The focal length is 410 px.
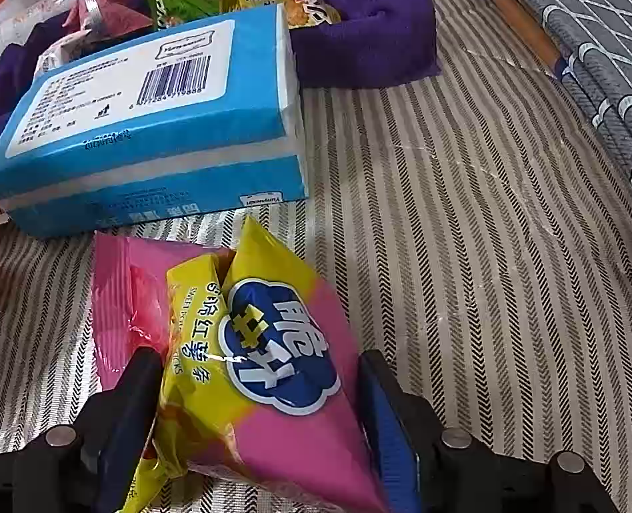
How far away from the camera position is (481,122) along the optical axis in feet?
0.636

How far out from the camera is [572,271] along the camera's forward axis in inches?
5.69

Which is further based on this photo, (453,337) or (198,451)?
(453,337)

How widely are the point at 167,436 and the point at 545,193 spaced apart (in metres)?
0.178

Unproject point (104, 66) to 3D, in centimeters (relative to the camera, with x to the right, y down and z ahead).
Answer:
(-10.2, -9.6, 16.8)

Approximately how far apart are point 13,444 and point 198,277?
131 mm

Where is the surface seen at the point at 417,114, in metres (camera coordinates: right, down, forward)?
(0.055, -0.073, 0.202)

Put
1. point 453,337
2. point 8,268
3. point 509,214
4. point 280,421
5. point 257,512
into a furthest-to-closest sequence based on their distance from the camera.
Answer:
point 8,268 → point 509,214 → point 453,337 → point 257,512 → point 280,421

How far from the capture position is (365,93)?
0.217 m

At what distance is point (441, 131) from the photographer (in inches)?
7.62

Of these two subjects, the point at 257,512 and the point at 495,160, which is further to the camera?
the point at 495,160

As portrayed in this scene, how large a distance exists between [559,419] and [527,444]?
0.050ft

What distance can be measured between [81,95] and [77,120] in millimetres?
21

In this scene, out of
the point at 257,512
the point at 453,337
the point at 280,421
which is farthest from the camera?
the point at 453,337

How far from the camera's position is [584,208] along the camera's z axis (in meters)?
0.159

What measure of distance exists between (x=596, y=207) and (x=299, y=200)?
141mm

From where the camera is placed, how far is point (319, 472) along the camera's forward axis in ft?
0.284

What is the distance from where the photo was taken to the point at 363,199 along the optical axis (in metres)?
0.176

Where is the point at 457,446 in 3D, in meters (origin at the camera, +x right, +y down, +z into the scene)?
(0.031, 0.039, 0.076)

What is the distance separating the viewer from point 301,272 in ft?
0.386

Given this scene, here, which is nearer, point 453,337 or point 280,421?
point 280,421

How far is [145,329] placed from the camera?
123mm
